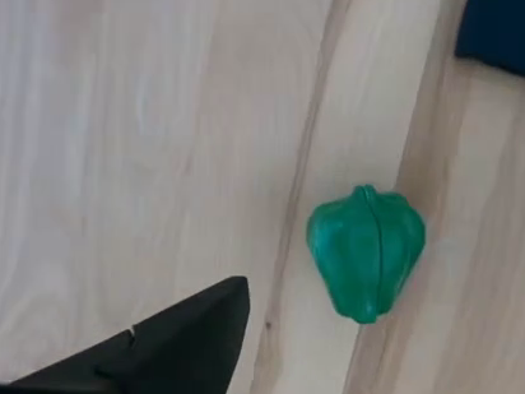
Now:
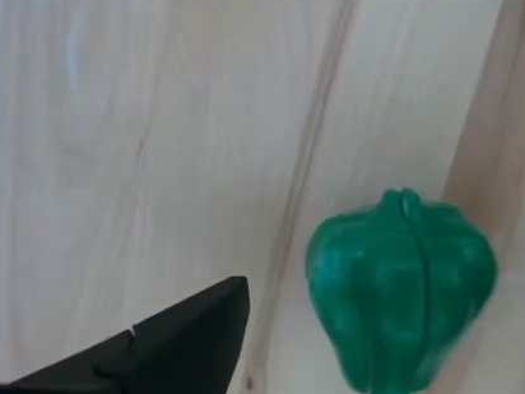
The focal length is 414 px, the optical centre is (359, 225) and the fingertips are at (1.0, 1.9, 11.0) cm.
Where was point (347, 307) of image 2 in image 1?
[334, 259]
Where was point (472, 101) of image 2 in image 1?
[410, 123]
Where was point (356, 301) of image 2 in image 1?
[339, 255]
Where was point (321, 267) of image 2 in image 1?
[317, 234]
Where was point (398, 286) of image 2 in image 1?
[363, 244]
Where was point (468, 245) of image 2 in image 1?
[406, 217]
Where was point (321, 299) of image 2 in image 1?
[318, 254]
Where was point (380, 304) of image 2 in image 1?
[353, 256]
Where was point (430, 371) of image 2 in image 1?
[390, 297]
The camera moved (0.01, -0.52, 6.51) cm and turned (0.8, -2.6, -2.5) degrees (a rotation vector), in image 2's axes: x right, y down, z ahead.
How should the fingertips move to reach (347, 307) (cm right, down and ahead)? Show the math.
Same point in image 1: (334, 259)
Lens distortion: small
Without the rotation = (334, 259) rotated by (-0.8, 2.6, 2.5) degrees = (351, 264)
Disparity in y = 264 - 307 = -43 px
Pixels from centre = 264 - 225 = 39 px
Depth = (focal length * move down - pixels from centre * move ahead) / disparity = (414 * (-0.52) - 39 * 6.51) / (-43) = (-215.28 - 253.89) / (-43) = -469.17 / (-43) = 10.9 cm
Right of the camera = (x - centre x) * depth / focal length = (347 - 359) * 10.9 / 414 = -0.3 cm
Down from the camera = (y - centre y) * depth / focal length = (307 - 225) * 10.9 / 414 = 2.2 cm
Offset = (right, down, depth) - fingertips = (-0.3, 2.2, 10.9) - (1.0, 1.9, 11.0) = (-1.3, 0.3, -0.1) cm
Would the fingertips close on that exact spot? yes
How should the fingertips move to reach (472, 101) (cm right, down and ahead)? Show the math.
Same point in image 1: (410, 123)
Lens distortion: small
Without the rotation = (410, 123) rotated by (-0.8, 2.6, 2.5) degrees = (433, 131)
Disparity in x = 433 - 472 = -39 px
Pixels from centre = 433 - 359 = 74 px
Depth = (focal length * move right - pixels from centre * move ahead) / disparity = (414 * 0.01 - 74 * 6.51) / (-39) = (4.14 - 481.74) / (-39) = -477.6 / (-39) = 12.2 cm
Right of the camera = (x - centre x) * depth / focal length = (472 - 359) * 12.2 / 414 = 3.3 cm
Down from the camera = (y - centre y) * depth / focal length = (101 - 225) * 12.2 / 414 = -3.7 cm
Offset = (right, down, depth) - fingertips = (3.3, -3.7, 12.2) - (1.0, 1.9, 11.0) = (2.3, -5.6, 1.2) cm
Would the fingertips close on that exact spot? no
